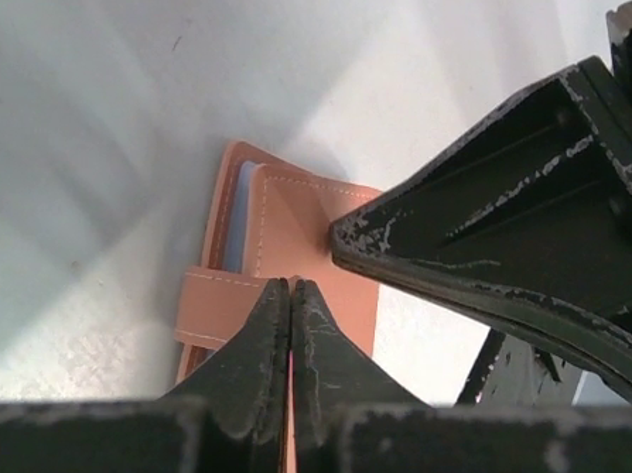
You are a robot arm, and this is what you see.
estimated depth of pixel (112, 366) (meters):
0.167
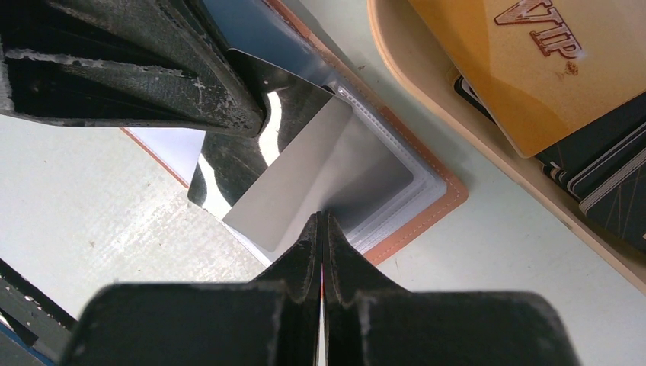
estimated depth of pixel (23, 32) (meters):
0.089
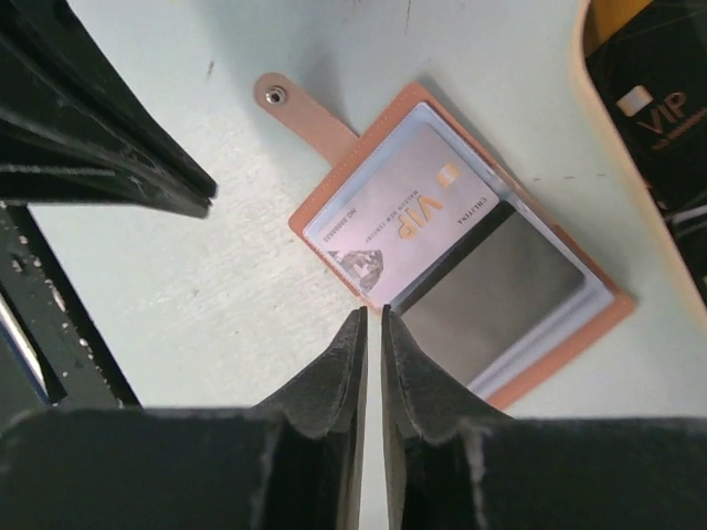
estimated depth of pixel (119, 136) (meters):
0.165
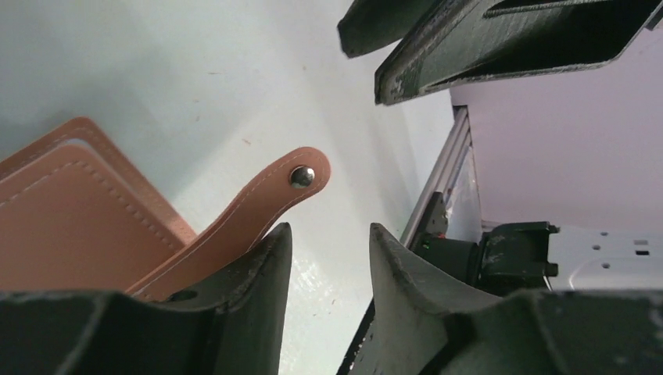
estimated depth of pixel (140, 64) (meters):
0.145
